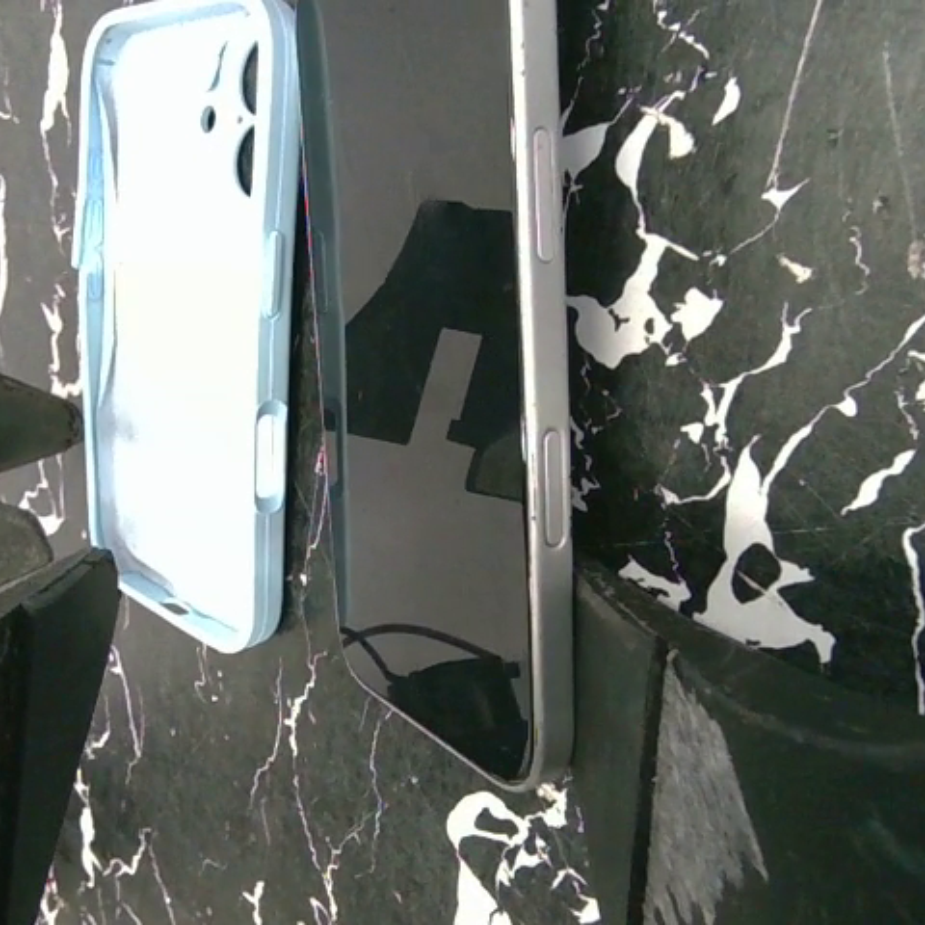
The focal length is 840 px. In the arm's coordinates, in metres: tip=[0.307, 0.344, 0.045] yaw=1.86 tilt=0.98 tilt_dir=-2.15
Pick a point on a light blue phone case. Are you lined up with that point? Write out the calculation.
Light blue phone case: pixel (185, 236)
Spot straight below the gripper: (395, 549)
Offset right in the picture ≈ -0.075 m
Offset up in the picture ≈ 0.064 m
Picture right, in the arm's axes = (cos(yaw), sin(yaw)) = (cos(1.86), sin(1.86)) = (-0.285, 0.958)
Picture up, in the arm's axes = (-sin(yaw), cos(yaw)) = (-0.958, -0.285)
Move = offset right × picture right + offset up × picture up = -0.075 × (-0.285, 0.958) + 0.064 × (-0.958, -0.285) = (-0.040, -0.090) m
Goal = tip + move = (0.307, 0.344) + (-0.040, -0.090) = (0.267, 0.254) m
Distance to move = √((-0.040)² + (-0.090)²) = 0.098 m
Lined up (within 0.02 m)? 0.098 ≥ 0.02, so no
